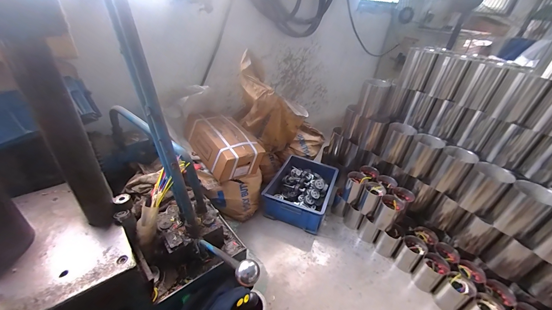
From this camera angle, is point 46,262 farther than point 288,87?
No

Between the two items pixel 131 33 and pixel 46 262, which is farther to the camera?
pixel 46 262

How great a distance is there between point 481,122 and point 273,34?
3.371 feet

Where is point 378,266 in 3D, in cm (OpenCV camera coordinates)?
(43.3, 47.1, 101.9)

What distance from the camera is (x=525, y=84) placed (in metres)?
0.796

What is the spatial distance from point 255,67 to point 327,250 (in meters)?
0.843

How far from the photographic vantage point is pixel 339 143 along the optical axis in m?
1.347

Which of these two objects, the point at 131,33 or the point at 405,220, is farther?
the point at 405,220

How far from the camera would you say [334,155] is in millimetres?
1389

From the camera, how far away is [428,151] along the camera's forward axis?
39.61 inches

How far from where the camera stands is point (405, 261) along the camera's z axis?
0.996 meters

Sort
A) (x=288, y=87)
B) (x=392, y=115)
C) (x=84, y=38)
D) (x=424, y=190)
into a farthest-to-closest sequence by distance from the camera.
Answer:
(x=288, y=87) > (x=392, y=115) > (x=424, y=190) > (x=84, y=38)

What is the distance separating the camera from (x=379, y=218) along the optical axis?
102.2 cm

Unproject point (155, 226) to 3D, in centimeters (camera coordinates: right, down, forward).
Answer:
(-33.1, 19.6, 66.1)

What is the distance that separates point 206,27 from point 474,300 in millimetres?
1490

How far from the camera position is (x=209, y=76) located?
3.982ft

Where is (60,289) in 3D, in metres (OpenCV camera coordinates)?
(-0.405, 0.253, 0.452)

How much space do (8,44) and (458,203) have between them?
130.1 cm

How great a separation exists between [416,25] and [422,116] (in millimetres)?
1122

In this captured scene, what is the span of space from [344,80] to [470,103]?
1.107m

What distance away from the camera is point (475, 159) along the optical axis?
3.044 feet

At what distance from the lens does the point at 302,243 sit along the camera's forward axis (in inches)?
42.19

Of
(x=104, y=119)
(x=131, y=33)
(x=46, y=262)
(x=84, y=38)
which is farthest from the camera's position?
(x=104, y=119)
